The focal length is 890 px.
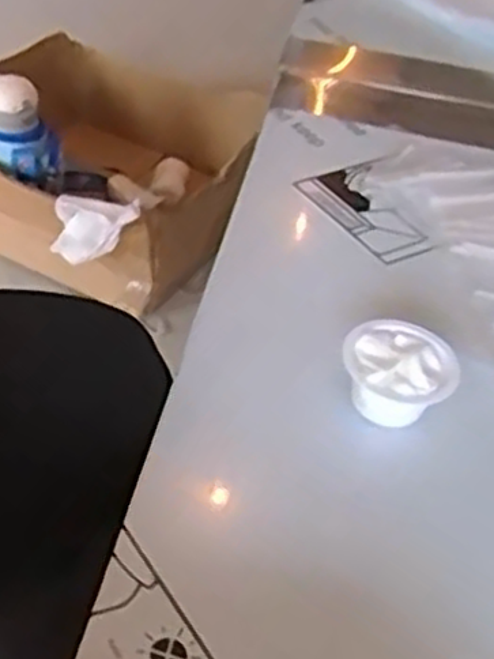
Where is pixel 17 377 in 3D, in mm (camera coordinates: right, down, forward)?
(-108, 23, 408)

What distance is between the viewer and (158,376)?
0.42m

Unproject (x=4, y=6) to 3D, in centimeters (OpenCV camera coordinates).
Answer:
(-56.1, -74.6, 204.1)

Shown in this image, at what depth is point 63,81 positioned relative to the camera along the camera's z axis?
1403mm

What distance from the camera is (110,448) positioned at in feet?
1.34

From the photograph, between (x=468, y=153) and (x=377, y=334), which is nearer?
(x=377, y=334)

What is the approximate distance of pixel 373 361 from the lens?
42.4 cm

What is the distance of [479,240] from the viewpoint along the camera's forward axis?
54.6cm

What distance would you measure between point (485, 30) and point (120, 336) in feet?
1.64

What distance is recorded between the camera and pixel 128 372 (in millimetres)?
417

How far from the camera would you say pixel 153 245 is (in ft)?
3.40

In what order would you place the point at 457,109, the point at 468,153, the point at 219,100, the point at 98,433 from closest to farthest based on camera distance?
1. the point at 98,433
2. the point at 468,153
3. the point at 457,109
4. the point at 219,100

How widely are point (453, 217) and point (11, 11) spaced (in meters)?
1.75

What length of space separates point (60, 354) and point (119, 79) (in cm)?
106.4

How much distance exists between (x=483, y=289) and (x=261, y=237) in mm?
131

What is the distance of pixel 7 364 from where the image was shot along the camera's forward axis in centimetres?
40.7

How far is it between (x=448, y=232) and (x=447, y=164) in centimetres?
8.2

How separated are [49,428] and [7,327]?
51mm

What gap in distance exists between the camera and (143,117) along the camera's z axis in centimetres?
138.6

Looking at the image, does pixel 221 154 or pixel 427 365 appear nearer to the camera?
pixel 427 365

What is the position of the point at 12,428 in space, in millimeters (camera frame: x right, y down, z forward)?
(-109, 46, 402)

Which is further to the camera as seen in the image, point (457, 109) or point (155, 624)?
point (457, 109)

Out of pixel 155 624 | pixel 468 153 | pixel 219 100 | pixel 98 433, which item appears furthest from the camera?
pixel 219 100
